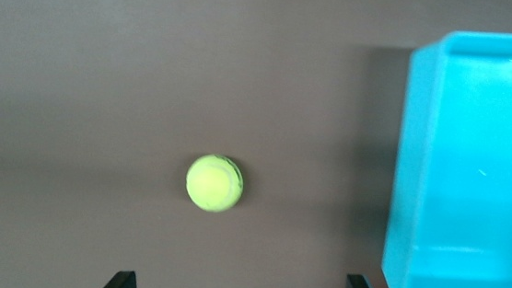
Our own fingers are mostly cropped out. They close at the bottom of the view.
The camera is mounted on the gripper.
Which horizontal and vertical shift centers the end effector on the blue bin at x=478, y=168 in mm? No need to be exact.
Right 292 mm and up 3 mm
Determine if the end effector, advanced 170 mm along its pointing direction, would still be short of the blue bin at x=478, y=168. Return a boolean.
True
What is the lateral distance, with direction, from the gripper tips to the ball at x=213, y=183 in mm? No need to be exact.
Left 50 mm
How far in front of the end effector tip, along its axis, is the ball at x=213, y=183 in mm? No need to be exact.
255 mm
